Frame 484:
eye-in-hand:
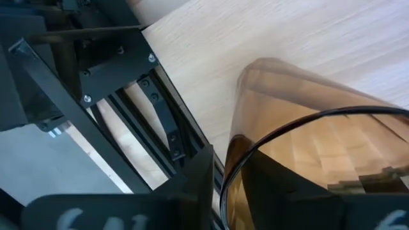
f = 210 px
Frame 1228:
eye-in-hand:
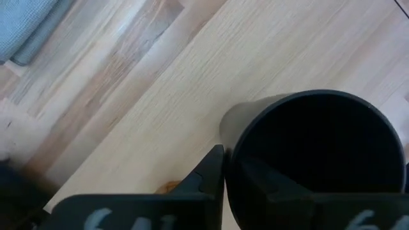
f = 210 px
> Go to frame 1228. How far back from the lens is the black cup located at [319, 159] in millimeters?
131mm
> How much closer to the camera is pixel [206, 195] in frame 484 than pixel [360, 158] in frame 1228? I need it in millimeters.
39mm
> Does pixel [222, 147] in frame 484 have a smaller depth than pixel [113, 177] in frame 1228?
No
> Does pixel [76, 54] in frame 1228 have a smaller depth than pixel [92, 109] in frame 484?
Yes
